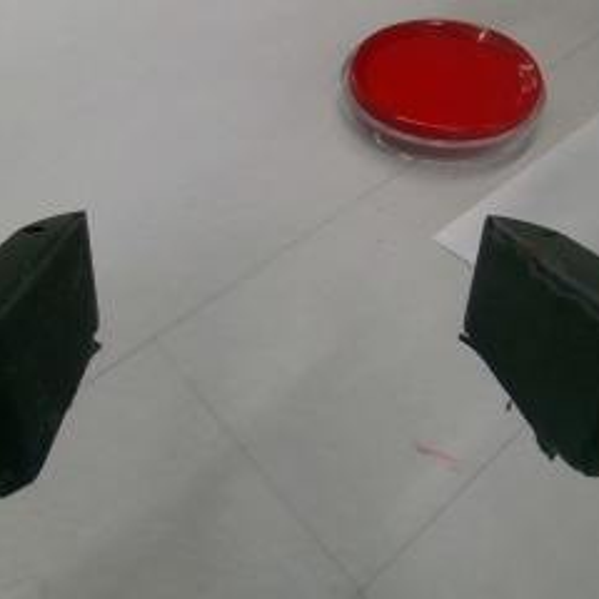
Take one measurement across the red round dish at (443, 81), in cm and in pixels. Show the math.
True size ≈ 7.6 cm
Opposite edges: (348, 81), (542, 81)
Size in the image = 542 − 348 = 194 px
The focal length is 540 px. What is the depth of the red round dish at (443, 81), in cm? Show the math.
Depth = focal length × true size / size in the image = 540 × 7.6 / 194 = 21.2 cm
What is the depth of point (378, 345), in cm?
16.5
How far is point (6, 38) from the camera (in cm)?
27.0
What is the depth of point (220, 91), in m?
0.238
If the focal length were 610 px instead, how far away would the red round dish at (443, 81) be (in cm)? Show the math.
Depth = focal length × true size / size in the image = 610 × 7.6 / 194 = 23.9 cm
